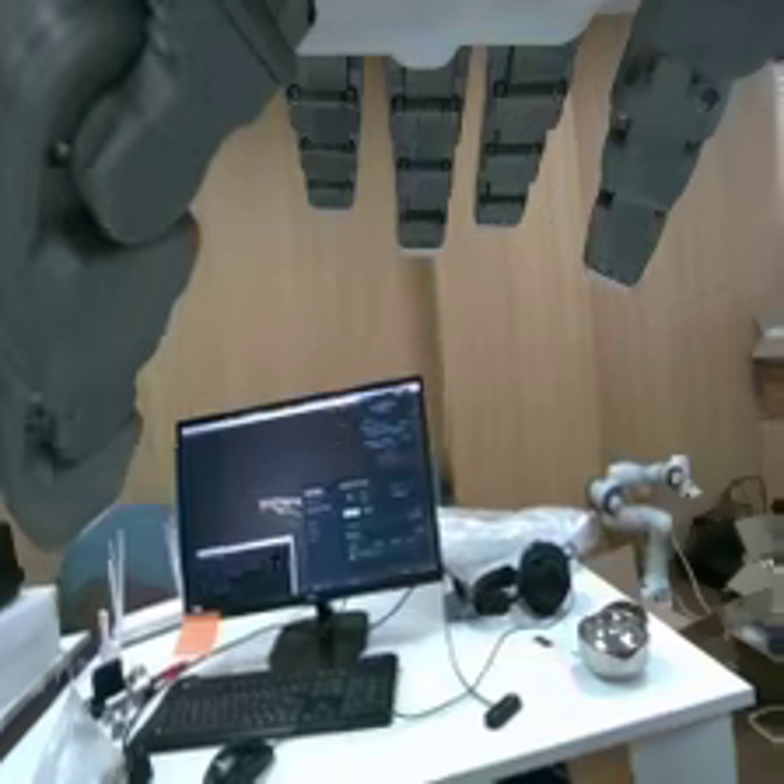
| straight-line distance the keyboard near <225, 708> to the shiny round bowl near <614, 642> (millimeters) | 674 |
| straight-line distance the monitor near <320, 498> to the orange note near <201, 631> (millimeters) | 316 |
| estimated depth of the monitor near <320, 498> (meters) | 1.026 |
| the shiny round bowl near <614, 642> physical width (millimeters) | 110 |
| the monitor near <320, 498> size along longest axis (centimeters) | 54.0 |
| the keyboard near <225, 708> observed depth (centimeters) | 84.7 |
